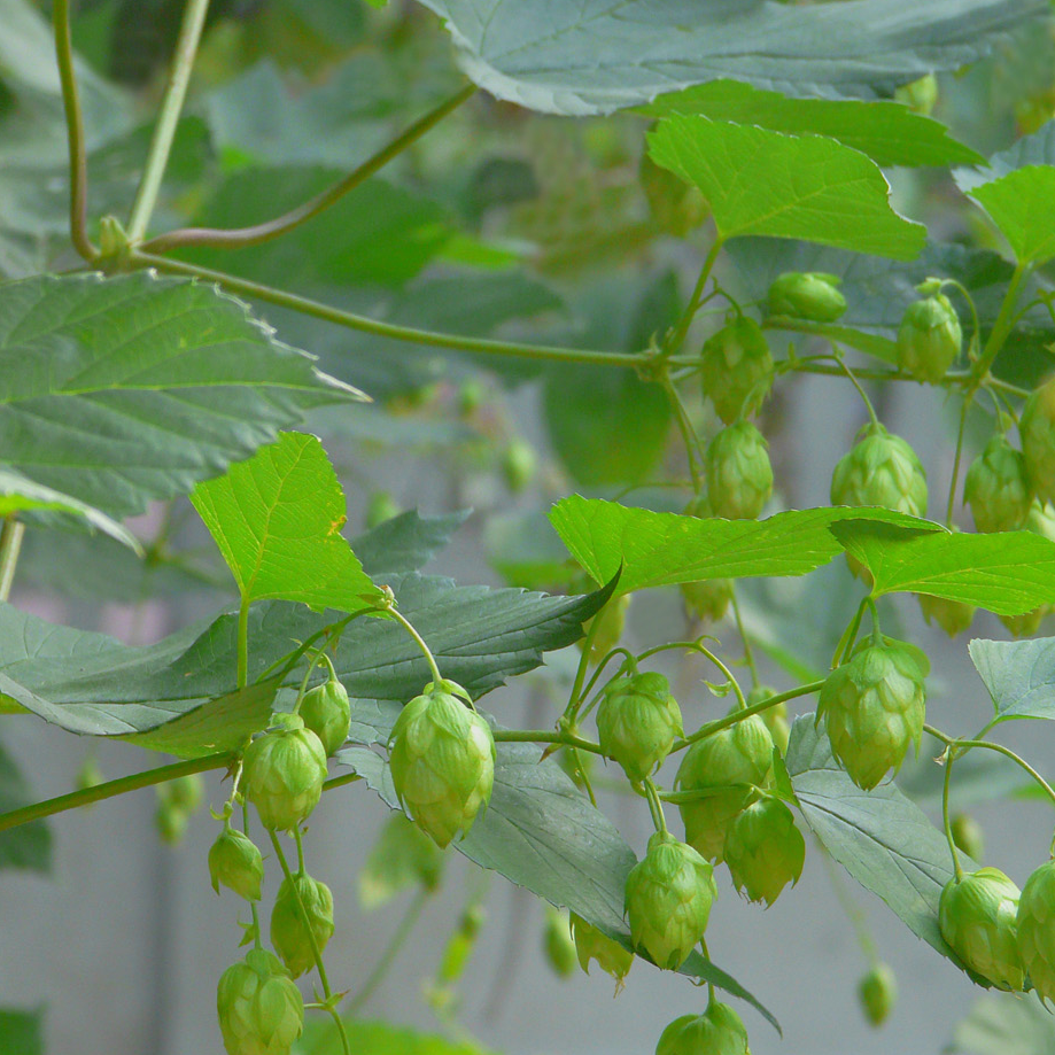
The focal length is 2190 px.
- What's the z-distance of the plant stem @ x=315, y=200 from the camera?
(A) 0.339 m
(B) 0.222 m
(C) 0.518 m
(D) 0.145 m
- C
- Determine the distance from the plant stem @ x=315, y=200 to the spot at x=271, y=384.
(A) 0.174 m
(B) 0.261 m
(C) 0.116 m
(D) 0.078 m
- A
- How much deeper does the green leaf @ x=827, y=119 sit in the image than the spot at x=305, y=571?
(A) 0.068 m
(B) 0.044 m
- A
